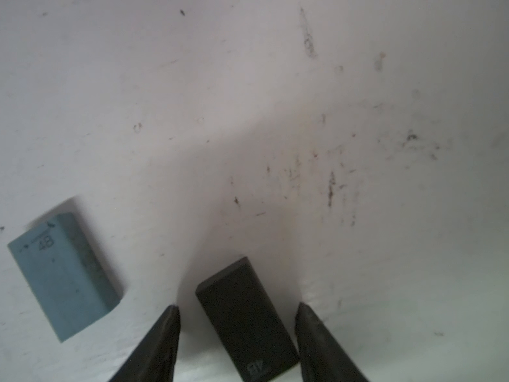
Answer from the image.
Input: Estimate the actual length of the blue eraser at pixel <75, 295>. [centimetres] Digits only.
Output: 4.3
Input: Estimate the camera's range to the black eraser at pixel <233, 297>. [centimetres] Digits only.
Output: 9.1
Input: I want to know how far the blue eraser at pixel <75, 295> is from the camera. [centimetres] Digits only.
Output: 9.0
